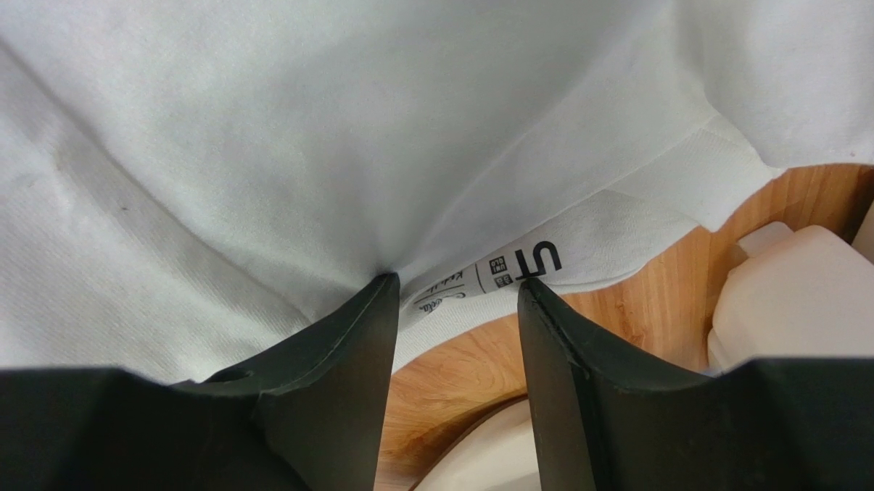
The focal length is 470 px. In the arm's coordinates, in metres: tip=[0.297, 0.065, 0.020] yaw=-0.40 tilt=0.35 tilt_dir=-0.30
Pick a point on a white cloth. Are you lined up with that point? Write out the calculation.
White cloth: pixel (246, 209)
Where the gripper would land: (450, 268)
Gap right in the image ≈ -0.051 m
Gap up in the image ≈ 0.040 m
Image right, in the arm's axes = (cos(yaw), sin(yaw)) = (cos(-0.40), sin(-0.40)) = (0.921, -0.389)
Image up, in the arm's axes = (-sin(yaw), cos(yaw)) = (0.389, 0.921)
Move = gap right · image right + gap up · image up = -0.051 · (0.921, -0.389) + 0.040 · (0.389, 0.921) = (-0.031, 0.057) m
Goal = tip + move = (0.297, 0.065) + (-0.031, 0.057) = (0.266, 0.122) m
Length of the move = √((-0.031)² + 0.057²) = 0.065 m
Lined up (within 0.02 m)? 0.065 ≥ 0.02, so no
